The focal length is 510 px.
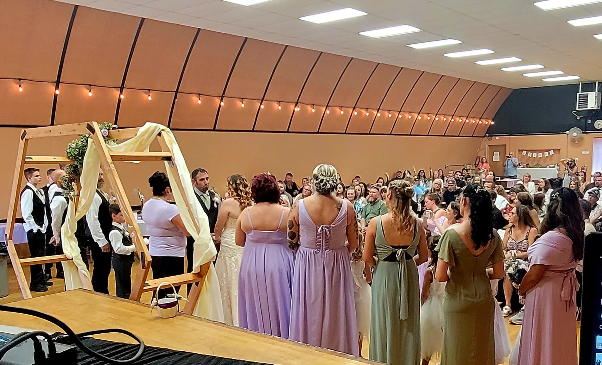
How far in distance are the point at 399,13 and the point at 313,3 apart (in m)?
1.30

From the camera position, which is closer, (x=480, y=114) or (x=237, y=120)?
(x=237, y=120)

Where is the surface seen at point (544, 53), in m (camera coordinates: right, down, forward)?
(4.91, -2.60, 10.18)

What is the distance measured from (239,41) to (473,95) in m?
9.44

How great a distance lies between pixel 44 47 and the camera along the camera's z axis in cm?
750

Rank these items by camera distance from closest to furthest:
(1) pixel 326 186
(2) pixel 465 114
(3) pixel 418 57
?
1. (1) pixel 326 186
2. (3) pixel 418 57
3. (2) pixel 465 114

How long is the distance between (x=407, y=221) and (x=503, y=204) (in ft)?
14.6

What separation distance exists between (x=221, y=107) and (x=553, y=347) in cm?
822

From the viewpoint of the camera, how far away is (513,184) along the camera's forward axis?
1467 cm

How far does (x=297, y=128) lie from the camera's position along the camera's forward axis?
478 inches

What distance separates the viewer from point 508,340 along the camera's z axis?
3.97 m

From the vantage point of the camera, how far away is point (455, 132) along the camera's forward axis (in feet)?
56.1

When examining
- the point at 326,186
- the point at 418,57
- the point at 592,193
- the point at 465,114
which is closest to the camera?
the point at 326,186

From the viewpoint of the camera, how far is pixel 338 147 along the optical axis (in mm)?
13219

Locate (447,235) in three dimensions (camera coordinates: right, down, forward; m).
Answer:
(0.92, 0.33, 3.16)

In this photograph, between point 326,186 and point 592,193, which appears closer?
point 326,186

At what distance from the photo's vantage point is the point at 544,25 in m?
7.73

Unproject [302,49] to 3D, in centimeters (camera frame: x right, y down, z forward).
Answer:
(2, -278, 1056)

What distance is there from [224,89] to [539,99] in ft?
37.6

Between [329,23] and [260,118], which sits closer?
[329,23]

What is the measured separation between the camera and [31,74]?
771 cm

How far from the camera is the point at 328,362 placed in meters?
1.71

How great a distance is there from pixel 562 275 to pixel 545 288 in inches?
5.4
